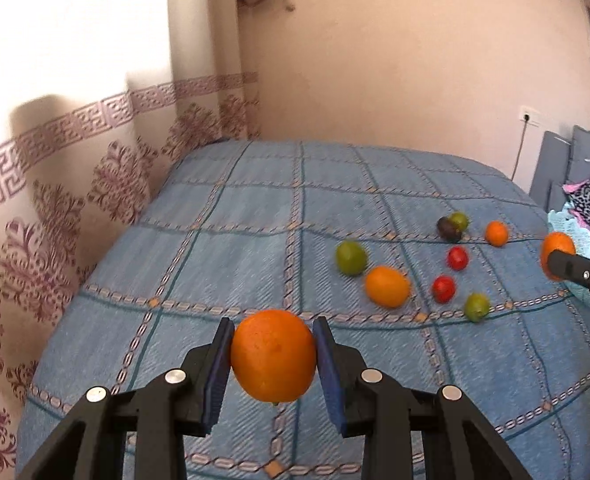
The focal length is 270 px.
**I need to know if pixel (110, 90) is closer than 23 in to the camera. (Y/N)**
Y

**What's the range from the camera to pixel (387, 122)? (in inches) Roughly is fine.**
47 in

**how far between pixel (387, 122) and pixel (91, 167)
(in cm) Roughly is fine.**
126 cm

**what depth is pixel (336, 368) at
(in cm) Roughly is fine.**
8 cm

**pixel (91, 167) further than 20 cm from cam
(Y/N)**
Y

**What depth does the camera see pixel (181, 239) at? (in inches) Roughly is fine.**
12 in

